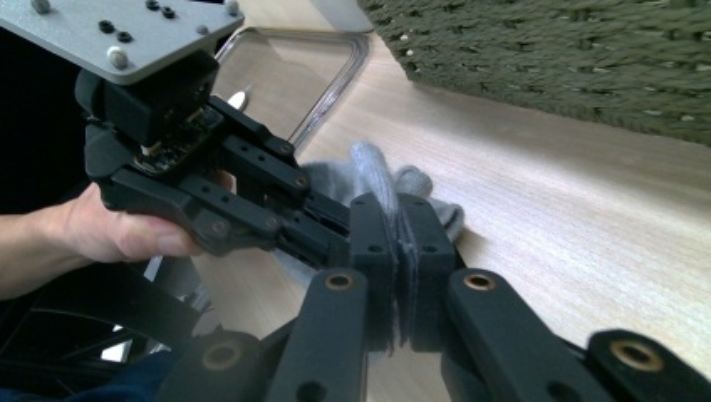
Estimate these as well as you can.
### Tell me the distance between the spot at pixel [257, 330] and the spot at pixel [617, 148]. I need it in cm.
19.9 cm

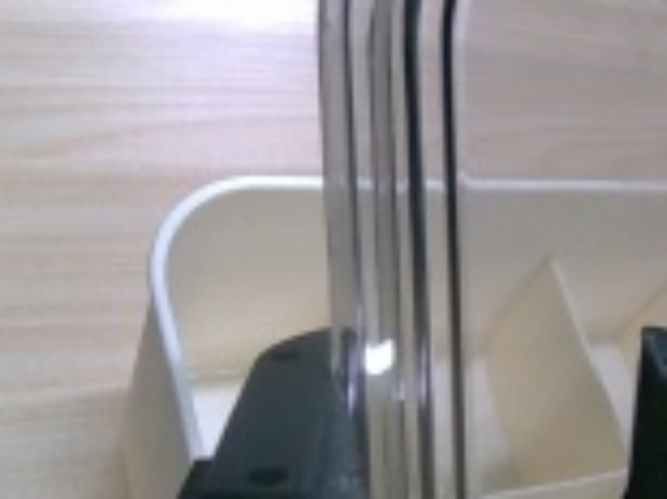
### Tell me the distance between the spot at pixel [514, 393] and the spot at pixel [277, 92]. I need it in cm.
13.0 cm

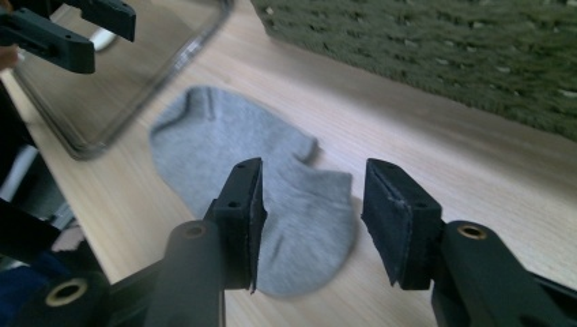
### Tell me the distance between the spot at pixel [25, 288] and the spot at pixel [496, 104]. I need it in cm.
38.4 cm

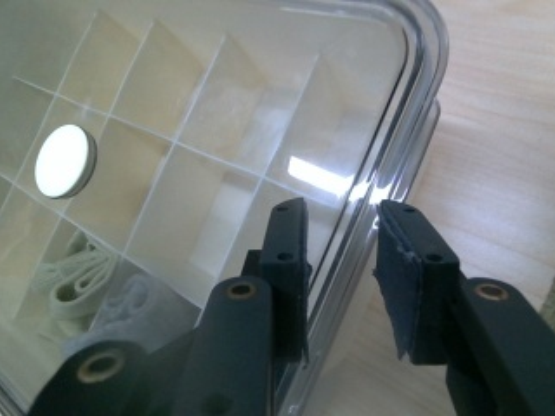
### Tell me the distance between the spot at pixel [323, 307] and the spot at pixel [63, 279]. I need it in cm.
14.0 cm

